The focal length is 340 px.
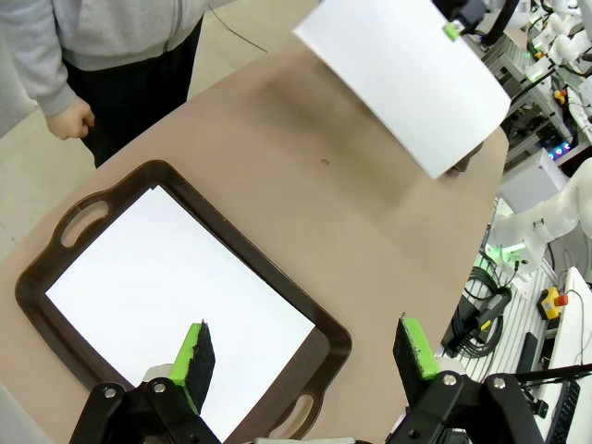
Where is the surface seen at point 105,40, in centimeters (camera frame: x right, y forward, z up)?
(-30.6, 41.9, 29.9)

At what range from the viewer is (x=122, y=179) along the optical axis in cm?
41.1

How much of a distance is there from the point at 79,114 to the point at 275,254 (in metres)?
0.428

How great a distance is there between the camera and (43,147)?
1278mm

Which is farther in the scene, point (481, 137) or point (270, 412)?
point (481, 137)

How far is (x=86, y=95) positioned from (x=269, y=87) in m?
0.378

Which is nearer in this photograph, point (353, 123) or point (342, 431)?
point (342, 431)

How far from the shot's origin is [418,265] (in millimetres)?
557

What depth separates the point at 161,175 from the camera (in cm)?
44.0

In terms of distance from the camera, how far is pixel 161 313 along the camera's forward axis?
1.275 ft

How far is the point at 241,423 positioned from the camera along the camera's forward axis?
0.371m

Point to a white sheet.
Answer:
(407,78)

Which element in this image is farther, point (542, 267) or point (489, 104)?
point (542, 267)

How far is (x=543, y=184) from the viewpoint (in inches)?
68.90

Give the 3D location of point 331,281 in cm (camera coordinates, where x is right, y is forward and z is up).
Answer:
(5.4, 49.0, -8.3)

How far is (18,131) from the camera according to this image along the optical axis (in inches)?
49.04

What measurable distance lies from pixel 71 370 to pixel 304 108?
1.837 feet

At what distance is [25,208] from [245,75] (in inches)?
50.93
